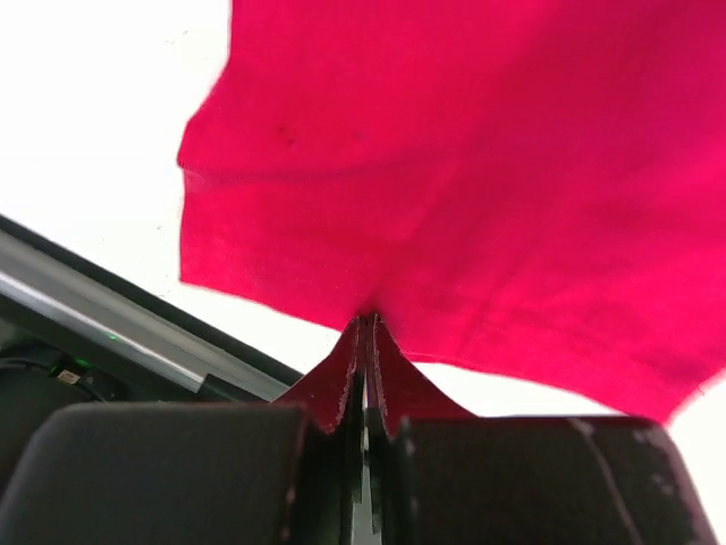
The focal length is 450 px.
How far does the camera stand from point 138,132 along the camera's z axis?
0.14 metres

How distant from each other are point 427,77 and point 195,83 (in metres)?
0.07

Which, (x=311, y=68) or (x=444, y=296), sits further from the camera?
(x=444, y=296)

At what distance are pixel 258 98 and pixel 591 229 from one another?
108 millimetres

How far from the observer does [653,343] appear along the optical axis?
15.0 centimetres

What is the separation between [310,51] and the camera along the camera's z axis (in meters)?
0.12

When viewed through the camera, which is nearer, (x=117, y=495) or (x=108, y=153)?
(x=117, y=495)

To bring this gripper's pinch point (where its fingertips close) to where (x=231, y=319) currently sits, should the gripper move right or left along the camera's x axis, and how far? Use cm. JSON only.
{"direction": "left", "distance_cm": 5.2}

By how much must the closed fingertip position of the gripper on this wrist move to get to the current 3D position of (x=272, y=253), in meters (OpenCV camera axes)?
(-0.032, -0.026, 0.007)

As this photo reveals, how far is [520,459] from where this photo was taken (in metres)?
0.03

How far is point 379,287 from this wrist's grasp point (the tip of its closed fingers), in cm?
1.6

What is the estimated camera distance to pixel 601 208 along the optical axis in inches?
5.21

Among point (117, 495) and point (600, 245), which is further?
point (600, 245)

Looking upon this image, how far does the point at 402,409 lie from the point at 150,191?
0.12 metres

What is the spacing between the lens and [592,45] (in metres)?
0.11

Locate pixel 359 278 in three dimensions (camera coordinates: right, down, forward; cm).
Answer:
(-0.4, 0.1, 15.6)

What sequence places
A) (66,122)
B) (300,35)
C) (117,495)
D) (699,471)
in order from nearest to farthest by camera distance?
(117,495)
(300,35)
(66,122)
(699,471)

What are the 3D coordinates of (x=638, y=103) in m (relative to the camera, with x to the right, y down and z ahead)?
(0.071, -0.045, 0.117)

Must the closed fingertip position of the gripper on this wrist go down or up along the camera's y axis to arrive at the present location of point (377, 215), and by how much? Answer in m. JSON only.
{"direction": "up", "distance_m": 0.038}

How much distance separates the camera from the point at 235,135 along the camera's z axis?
13.6cm

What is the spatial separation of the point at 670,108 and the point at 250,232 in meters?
0.13

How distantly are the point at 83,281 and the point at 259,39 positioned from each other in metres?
0.13

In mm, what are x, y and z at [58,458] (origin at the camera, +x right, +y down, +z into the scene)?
(-23, 13, 32)

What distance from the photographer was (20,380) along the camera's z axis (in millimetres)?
173

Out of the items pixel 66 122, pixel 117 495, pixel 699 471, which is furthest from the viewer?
pixel 699 471

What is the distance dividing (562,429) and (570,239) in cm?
11.8

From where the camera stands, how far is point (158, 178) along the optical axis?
0.485 ft
